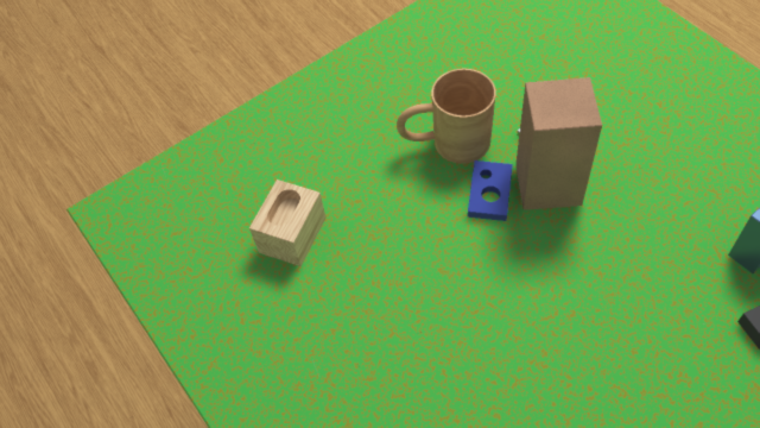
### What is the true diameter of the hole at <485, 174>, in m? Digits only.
0.014

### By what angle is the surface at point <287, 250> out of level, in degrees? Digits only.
90

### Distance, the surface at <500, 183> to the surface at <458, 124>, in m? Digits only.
0.085

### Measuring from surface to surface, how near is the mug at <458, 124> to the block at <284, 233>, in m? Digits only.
0.121

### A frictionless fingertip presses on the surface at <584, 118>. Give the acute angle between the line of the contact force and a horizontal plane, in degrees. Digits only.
90

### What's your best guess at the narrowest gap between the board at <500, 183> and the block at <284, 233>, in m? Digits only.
0.159

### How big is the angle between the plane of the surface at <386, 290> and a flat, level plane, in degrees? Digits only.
0

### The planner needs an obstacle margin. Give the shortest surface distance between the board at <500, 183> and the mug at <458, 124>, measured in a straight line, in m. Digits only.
0.006

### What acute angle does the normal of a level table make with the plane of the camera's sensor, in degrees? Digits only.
57

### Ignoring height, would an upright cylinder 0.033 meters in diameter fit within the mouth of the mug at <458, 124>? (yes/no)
yes

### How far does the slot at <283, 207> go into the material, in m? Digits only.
0.017

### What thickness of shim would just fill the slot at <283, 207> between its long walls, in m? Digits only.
0.026

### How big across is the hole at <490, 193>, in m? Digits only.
0.022

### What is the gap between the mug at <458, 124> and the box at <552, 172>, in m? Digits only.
0.036

